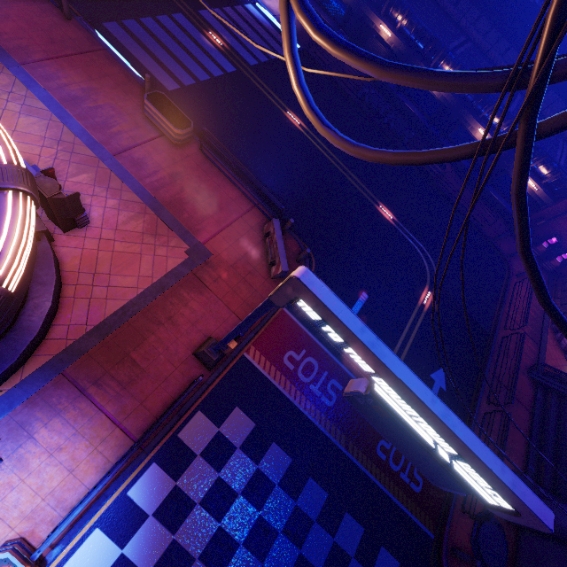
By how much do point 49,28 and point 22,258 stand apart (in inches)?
549

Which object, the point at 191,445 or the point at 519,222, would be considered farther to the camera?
the point at 191,445

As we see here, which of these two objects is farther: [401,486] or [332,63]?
[332,63]

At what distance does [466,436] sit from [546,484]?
15653 millimetres

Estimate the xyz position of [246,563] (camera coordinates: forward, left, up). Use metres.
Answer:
(8.49, 1.10, -8.37)

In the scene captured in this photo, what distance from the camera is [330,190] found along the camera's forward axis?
53.0 feet

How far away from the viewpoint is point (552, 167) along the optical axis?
768 inches

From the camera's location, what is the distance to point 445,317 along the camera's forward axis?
52.8 feet

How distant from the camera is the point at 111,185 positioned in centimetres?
1086

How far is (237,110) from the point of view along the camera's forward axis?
15477 millimetres

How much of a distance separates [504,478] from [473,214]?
22.0m

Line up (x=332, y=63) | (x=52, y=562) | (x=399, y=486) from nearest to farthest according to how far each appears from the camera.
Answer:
(x=52, y=562)
(x=399, y=486)
(x=332, y=63)

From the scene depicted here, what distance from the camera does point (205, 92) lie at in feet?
49.1

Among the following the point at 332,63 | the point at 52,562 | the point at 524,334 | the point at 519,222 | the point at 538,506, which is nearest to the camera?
the point at 519,222

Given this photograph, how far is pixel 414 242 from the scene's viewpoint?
17484mm

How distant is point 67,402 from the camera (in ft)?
26.4

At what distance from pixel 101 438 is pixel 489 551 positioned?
1542cm

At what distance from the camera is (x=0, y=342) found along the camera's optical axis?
732cm

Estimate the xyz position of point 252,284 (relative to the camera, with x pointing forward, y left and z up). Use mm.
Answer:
(11734, 1302, -55)

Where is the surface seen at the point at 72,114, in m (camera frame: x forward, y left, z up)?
(11.28, 8.41, 6.72)

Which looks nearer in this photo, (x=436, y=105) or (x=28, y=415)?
(x=28, y=415)

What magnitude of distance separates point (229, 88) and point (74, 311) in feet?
46.3

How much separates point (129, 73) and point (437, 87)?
15.3 meters
